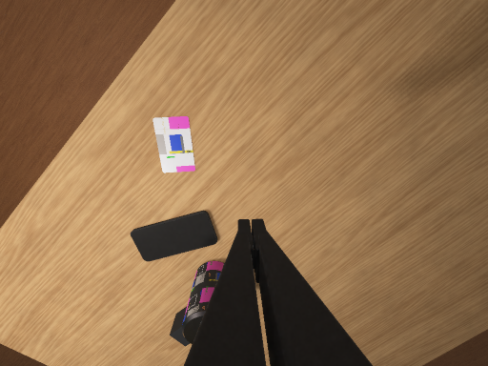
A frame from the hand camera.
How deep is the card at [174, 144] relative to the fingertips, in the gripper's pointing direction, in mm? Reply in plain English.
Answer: The approach depth from the fingertips to the card at [174, 144] is about 215 mm.
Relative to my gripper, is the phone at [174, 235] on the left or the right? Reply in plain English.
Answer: To bring the tool in line with the phone at [174, 235], nudge it left.
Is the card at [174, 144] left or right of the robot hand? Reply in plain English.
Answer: With the gripper as reference, the card at [174, 144] sits to the left.
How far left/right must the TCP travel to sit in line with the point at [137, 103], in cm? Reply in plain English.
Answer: Lining my fingers up with the point at [137, 103] takes a sideways move of 15.3 cm left.
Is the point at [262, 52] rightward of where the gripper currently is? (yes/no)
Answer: yes
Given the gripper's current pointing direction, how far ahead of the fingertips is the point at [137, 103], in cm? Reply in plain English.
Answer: Projected onto the approach axis, the distance from the fingertips to the point at [137, 103] comes to 21.6 cm.
